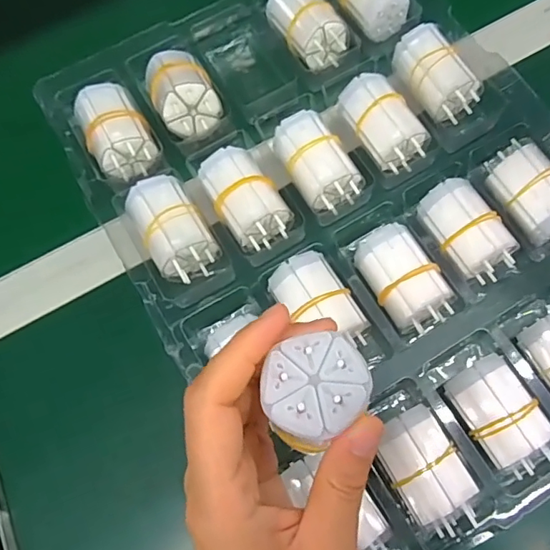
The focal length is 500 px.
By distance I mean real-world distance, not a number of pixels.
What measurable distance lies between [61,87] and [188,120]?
0.327 feet

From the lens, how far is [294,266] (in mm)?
297

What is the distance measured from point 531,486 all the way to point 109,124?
33.8 centimetres

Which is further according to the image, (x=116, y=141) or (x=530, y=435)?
(x=116, y=141)

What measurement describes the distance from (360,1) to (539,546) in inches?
17.74

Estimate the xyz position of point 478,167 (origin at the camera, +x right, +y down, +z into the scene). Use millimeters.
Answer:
(139, -72, 327)

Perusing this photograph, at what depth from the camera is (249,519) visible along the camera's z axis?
168 millimetres

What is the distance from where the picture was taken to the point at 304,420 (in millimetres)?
170

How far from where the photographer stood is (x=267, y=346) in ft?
0.599

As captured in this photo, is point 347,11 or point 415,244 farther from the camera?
point 347,11

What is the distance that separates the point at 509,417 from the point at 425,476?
55 mm

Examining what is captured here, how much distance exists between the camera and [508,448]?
246 mm

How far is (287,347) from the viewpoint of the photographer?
0.182m

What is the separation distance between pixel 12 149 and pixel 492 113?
1.392ft

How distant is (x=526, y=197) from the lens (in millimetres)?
293

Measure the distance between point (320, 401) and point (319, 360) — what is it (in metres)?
0.015

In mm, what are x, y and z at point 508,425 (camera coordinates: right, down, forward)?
(124, 80, 246)

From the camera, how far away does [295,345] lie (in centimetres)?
18.1

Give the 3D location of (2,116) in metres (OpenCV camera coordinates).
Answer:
(-0.241, -0.141, 0.508)

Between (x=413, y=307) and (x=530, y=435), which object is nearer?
(x=530, y=435)

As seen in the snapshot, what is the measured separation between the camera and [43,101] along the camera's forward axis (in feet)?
1.255

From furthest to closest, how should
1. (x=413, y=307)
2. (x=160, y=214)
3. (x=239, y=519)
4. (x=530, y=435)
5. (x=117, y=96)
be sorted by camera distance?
(x=117, y=96) > (x=160, y=214) > (x=413, y=307) > (x=530, y=435) > (x=239, y=519)

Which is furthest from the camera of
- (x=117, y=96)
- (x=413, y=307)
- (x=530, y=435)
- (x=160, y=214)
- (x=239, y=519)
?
(x=117, y=96)
